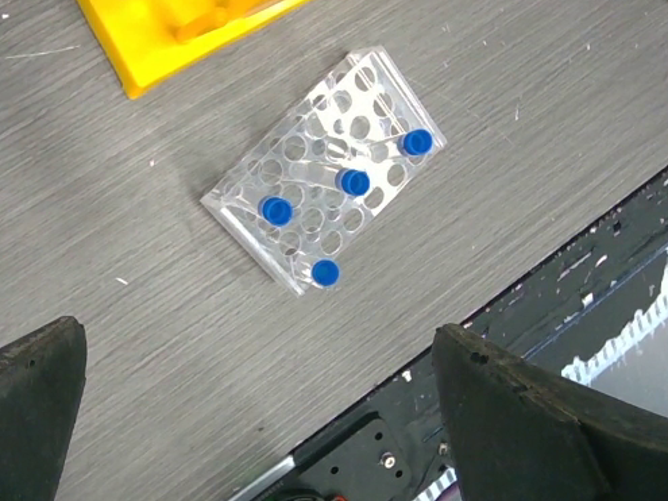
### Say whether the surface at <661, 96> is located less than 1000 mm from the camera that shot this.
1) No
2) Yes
2

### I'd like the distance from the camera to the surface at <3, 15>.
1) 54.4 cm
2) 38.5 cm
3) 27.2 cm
3

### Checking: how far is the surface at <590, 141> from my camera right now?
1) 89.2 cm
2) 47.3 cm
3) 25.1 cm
2

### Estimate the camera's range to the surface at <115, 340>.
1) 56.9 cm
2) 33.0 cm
2

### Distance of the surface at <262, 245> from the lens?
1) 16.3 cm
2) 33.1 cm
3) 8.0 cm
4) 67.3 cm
2

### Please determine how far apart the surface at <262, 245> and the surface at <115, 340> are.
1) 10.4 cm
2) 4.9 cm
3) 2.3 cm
1

